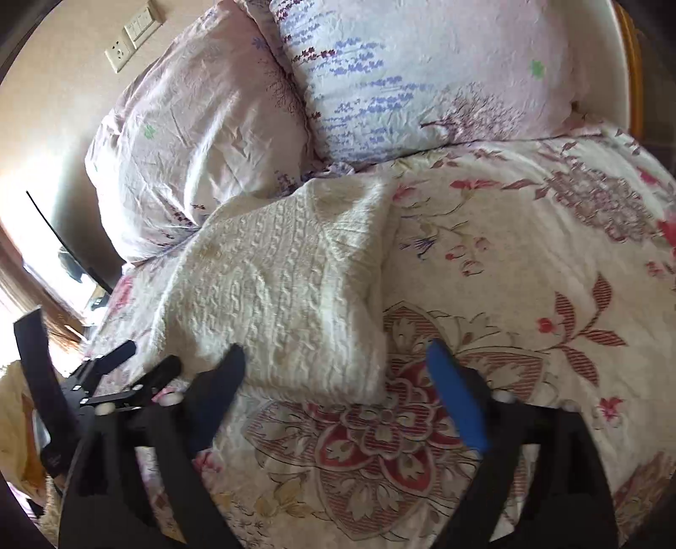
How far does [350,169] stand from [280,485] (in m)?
0.337

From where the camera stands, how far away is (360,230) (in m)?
0.172

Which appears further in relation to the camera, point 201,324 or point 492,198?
point 492,198

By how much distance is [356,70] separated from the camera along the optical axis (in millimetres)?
224

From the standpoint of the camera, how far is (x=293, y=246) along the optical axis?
0.192 meters

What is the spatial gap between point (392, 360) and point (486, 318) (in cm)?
6.7

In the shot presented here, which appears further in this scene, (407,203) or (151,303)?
(151,303)

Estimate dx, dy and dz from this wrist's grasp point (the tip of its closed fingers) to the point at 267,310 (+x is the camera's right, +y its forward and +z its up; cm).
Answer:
(-4.6, 3.4, 1.3)

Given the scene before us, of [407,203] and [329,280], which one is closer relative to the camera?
[329,280]

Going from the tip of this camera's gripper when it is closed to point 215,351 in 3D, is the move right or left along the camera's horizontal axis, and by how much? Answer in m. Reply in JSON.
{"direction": "left", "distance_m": 0.085}

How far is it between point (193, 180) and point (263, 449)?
336mm

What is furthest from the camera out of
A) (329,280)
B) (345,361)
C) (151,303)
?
(151,303)

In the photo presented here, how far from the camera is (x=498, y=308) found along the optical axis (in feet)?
0.476

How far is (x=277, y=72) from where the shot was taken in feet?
0.846

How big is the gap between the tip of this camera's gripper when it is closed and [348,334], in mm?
8

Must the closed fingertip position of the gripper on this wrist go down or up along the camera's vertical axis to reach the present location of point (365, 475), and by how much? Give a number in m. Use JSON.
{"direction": "down", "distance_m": 0.074}

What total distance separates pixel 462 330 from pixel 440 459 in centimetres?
8.0

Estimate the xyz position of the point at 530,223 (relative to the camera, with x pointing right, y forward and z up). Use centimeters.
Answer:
(16.3, 17.2, 4.3)

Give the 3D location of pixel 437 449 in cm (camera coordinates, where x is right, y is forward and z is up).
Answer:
(5.3, 10.8, -9.3)

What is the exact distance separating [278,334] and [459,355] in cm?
10.9

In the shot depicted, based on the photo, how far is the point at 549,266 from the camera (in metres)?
0.143

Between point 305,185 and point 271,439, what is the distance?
0.216 meters

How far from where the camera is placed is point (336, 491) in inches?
4.27

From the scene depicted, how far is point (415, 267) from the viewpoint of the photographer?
0.645 feet

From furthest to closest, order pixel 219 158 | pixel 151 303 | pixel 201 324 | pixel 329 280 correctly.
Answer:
1. pixel 151 303
2. pixel 219 158
3. pixel 201 324
4. pixel 329 280

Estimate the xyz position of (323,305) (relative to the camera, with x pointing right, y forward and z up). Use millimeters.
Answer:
(-8, 148, -18)

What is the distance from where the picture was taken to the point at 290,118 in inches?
11.28
